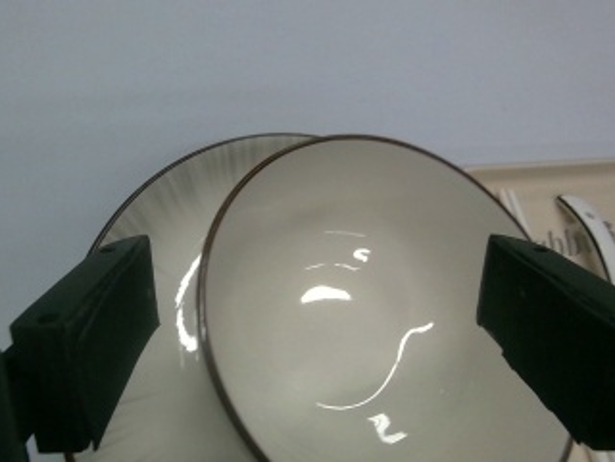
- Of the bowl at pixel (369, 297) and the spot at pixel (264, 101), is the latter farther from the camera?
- yep
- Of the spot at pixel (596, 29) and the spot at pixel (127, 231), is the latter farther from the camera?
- nope
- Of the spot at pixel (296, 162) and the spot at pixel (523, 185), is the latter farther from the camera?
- yep
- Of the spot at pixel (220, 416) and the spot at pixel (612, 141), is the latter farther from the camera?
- yep
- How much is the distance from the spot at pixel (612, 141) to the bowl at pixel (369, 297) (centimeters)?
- 25.2 centimetres
